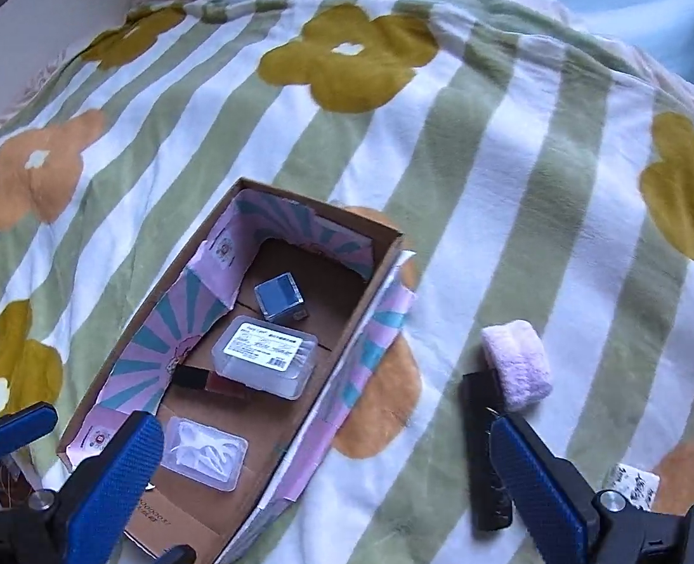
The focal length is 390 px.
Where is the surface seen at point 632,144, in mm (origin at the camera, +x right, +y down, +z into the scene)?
(369, -180, 376)

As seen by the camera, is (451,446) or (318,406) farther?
(451,446)

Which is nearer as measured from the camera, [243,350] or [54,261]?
[243,350]

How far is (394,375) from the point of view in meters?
0.346

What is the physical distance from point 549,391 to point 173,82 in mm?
671

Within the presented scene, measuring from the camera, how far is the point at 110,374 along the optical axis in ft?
0.906

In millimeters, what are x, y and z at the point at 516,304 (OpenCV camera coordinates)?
(167, 20, 355)

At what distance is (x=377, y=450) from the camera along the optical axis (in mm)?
322

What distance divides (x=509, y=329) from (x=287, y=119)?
1.168 feet

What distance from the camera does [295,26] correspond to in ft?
1.850

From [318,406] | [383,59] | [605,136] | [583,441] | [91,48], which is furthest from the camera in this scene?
[91,48]

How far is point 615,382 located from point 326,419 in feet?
0.932

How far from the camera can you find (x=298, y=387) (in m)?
0.322

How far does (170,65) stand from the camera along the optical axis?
58.0 centimetres

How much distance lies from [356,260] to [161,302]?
18.0 centimetres

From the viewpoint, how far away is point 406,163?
16.67 inches

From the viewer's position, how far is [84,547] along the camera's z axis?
0.176ft

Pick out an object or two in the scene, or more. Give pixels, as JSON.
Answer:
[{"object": "black roll", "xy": [480, 444]}]
